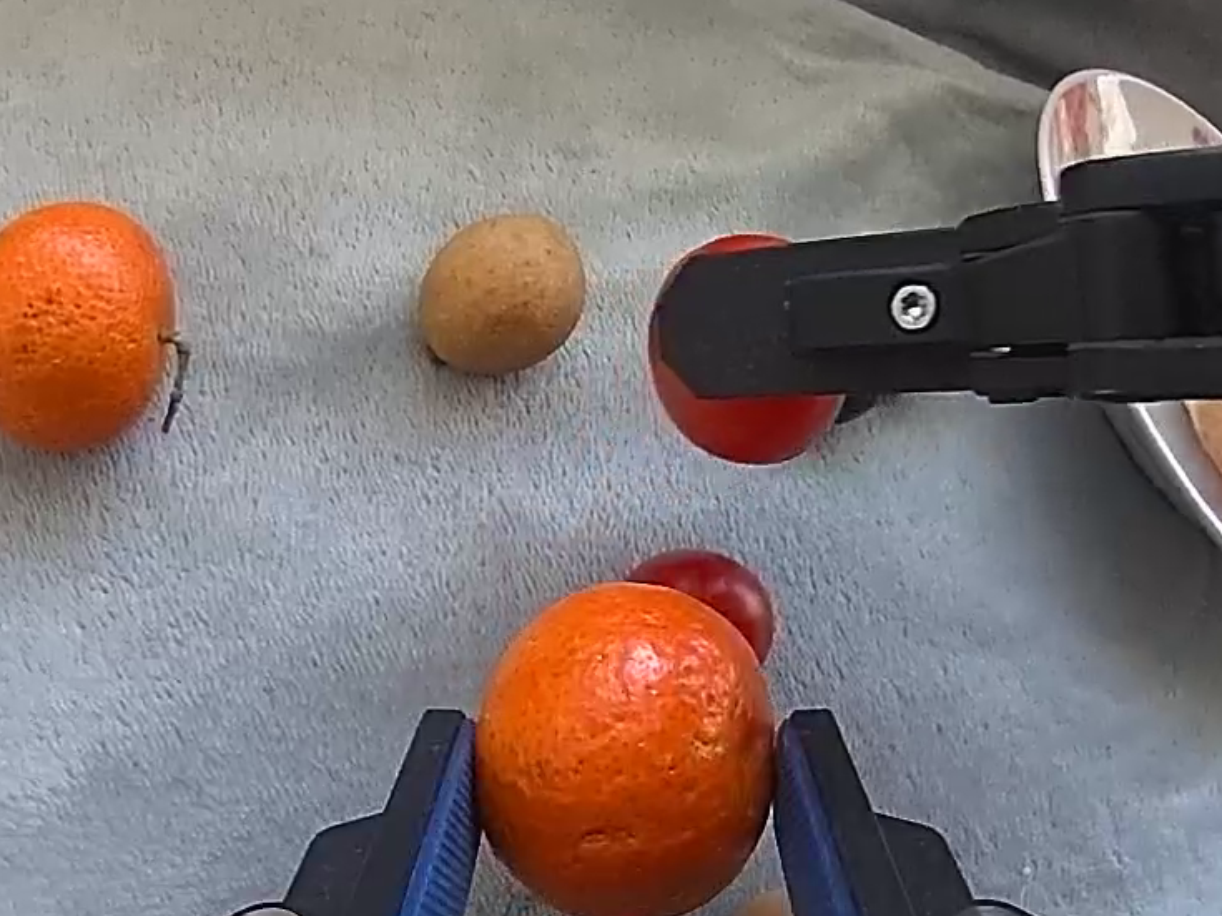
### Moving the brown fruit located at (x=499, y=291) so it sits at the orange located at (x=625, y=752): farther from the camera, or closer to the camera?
closer

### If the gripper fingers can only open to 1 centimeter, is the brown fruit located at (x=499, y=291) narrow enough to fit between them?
No

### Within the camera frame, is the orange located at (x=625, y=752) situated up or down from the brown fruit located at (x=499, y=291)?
down

